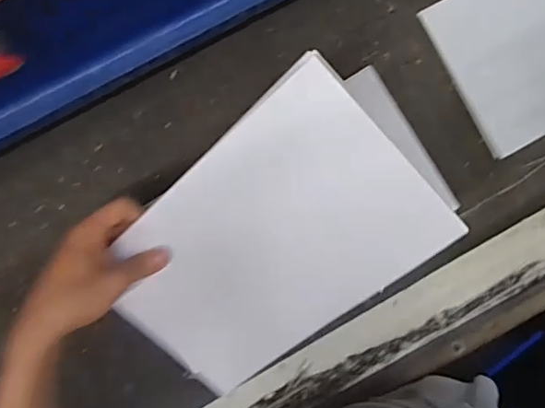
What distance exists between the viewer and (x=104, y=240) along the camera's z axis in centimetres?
45.7

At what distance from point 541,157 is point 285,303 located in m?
0.355

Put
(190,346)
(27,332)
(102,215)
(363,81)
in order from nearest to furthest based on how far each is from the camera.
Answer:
1. (27,332)
2. (102,215)
3. (190,346)
4. (363,81)

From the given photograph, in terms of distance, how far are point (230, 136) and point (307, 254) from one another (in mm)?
127

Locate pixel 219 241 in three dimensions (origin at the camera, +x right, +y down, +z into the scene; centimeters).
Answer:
(-4.8, 3.5, 48.3)

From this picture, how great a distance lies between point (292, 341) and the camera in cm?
50.2

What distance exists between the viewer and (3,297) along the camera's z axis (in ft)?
2.024

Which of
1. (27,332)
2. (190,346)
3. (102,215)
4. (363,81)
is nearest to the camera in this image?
(27,332)

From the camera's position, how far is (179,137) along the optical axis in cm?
61.2

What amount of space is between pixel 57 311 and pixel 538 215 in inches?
21.20

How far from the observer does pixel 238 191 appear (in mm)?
467

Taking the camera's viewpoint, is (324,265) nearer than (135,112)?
Yes

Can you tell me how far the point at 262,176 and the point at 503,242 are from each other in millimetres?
342

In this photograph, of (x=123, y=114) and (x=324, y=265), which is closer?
(x=324, y=265)

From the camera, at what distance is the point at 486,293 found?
627 millimetres

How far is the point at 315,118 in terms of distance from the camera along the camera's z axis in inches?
16.66

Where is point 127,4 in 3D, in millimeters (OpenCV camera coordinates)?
(-119, -165, 433)

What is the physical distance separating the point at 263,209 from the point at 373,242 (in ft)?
0.335

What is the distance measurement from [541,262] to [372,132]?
1.153 ft

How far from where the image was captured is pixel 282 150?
444mm

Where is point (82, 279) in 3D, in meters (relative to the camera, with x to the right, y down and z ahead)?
(-0.154, 0.061, 0.432)

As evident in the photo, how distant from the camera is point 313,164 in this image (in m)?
0.444

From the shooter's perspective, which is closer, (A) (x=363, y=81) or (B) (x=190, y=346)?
(B) (x=190, y=346)
